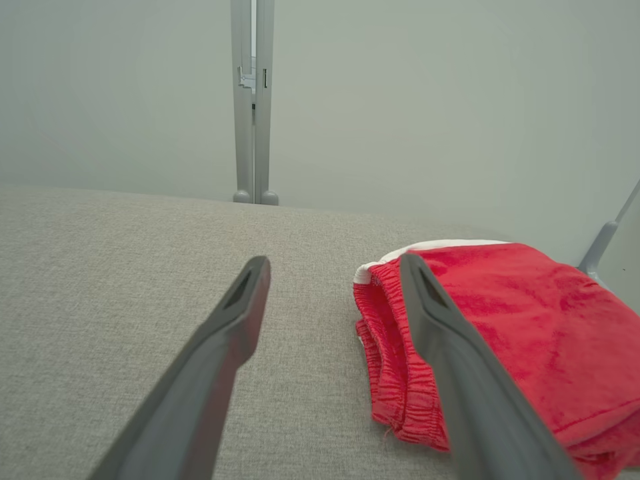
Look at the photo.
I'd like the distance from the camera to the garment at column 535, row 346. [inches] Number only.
7.8
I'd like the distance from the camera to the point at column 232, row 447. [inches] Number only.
6.9
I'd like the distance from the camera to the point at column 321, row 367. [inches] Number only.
8.8
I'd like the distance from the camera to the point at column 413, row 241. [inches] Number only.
15.4
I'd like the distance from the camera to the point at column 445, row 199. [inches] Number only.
30.4
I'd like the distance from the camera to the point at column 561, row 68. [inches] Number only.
24.6
